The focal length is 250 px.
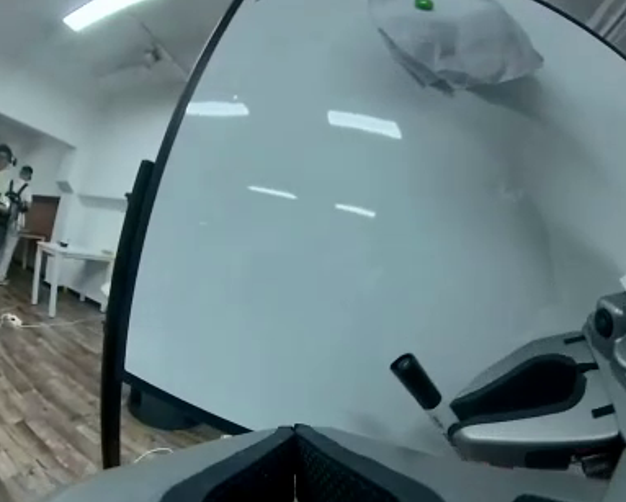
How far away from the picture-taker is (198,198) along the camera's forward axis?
304 mm

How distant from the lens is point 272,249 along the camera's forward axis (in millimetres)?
283

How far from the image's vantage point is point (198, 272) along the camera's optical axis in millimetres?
290

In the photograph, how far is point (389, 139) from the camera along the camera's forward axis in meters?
0.285

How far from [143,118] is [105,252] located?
5.807 ft

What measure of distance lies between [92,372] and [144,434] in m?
0.828

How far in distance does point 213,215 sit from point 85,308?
3.510 meters

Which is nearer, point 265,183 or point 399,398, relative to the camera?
point 399,398

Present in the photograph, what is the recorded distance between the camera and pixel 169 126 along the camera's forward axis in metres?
0.328

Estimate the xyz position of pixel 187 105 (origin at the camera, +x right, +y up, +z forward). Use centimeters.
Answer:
(-18.0, 22.7, 33.1)

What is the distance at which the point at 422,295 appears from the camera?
0.256 meters

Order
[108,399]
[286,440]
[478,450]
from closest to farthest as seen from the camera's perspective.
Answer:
[286,440]
[478,450]
[108,399]

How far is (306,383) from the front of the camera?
0.838ft

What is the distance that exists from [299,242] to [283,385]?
6.58 inches

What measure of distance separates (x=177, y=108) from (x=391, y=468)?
459 millimetres

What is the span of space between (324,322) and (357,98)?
0.275m

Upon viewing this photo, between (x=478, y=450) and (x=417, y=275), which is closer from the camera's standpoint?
(x=478, y=450)

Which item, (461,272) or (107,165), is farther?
(107,165)

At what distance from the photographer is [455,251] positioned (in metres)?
0.259

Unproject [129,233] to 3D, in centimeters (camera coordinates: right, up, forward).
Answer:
(-25.8, 3.6, 30.3)

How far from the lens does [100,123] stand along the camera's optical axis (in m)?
2.730

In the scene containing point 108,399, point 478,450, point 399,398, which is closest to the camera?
point 478,450

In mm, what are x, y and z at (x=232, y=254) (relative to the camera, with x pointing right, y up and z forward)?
(-95, -2, 287)
